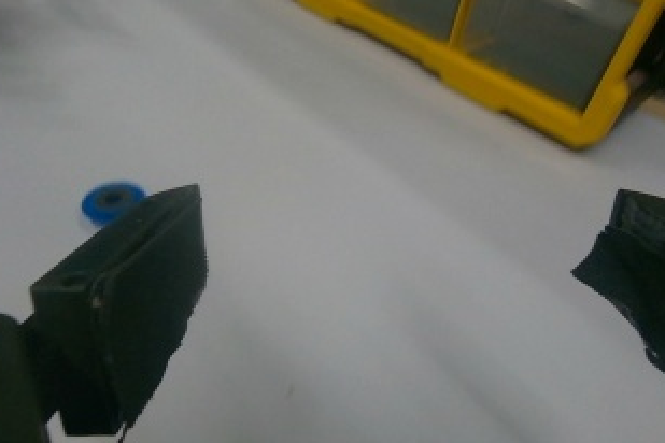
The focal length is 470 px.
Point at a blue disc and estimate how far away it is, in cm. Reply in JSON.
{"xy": [108, 201], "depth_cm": 22.8}
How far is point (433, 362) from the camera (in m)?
0.193
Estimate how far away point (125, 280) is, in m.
0.066
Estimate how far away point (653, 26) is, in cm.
27.8
